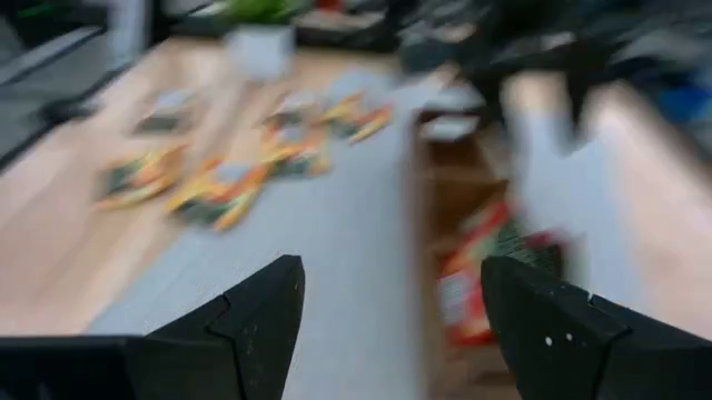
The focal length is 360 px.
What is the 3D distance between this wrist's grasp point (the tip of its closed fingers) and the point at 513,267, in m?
0.034

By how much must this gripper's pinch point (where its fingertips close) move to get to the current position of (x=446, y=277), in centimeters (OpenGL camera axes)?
(4.3, -2.8, -11.3)

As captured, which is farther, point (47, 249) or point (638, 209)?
point (638, 209)

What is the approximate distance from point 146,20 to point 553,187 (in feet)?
1.985

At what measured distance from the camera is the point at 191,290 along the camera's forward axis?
256mm

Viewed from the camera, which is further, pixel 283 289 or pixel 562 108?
pixel 562 108

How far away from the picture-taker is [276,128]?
386 millimetres

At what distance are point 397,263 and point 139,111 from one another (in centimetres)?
34.6

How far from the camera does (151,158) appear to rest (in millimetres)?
346

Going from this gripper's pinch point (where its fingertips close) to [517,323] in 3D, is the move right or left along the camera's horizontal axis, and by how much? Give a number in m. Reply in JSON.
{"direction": "right", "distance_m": 0.027}

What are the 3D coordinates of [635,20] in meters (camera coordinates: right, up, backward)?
(0.171, 0.112, -0.220)

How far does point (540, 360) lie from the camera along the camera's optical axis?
3.01 inches

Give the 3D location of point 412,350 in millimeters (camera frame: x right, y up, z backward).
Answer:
(35, -99, -237)

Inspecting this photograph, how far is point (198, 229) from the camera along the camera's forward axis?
29.5 cm

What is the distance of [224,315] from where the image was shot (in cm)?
6.4

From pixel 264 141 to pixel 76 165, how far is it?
0.178 m

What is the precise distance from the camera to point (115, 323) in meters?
0.234

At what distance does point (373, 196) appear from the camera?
33.9 centimetres

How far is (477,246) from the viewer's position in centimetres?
21.5

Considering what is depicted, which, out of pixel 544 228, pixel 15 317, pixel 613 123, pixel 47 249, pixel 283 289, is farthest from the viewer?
pixel 613 123

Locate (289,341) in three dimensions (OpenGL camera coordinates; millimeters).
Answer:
(-17, -35, -89)

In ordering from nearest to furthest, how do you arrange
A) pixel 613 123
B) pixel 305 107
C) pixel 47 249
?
pixel 47 249 < pixel 305 107 < pixel 613 123

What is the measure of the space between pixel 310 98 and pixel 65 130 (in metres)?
0.267

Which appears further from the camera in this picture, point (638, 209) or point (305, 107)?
point (305, 107)

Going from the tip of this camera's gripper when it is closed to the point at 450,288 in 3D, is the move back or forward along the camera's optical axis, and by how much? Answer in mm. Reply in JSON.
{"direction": "forward", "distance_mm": 106}

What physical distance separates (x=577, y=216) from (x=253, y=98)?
1.272ft

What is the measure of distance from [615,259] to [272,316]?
1.093 feet
